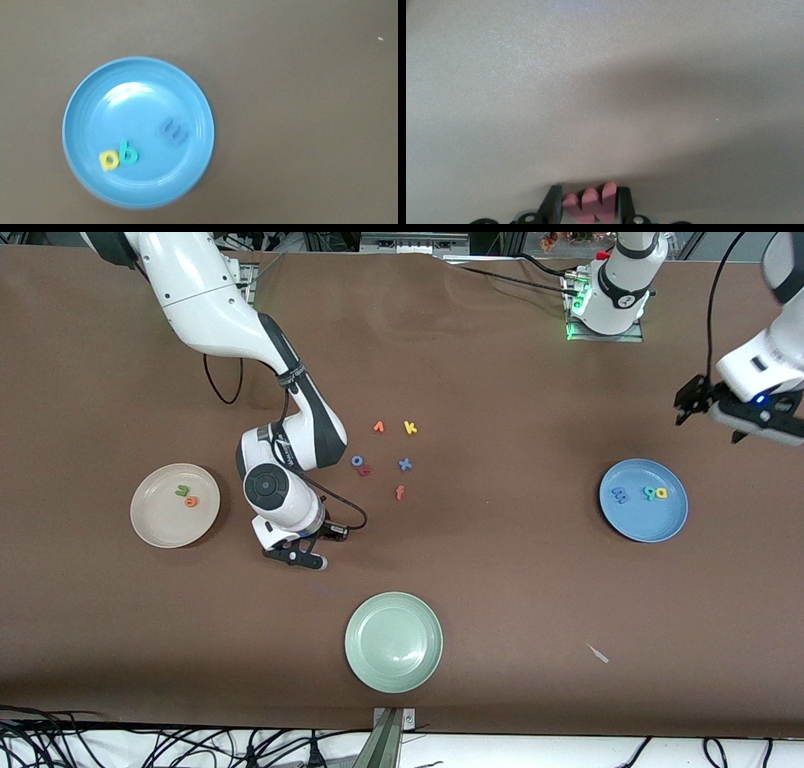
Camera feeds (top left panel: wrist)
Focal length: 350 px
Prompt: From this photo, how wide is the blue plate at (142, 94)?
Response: 198 mm

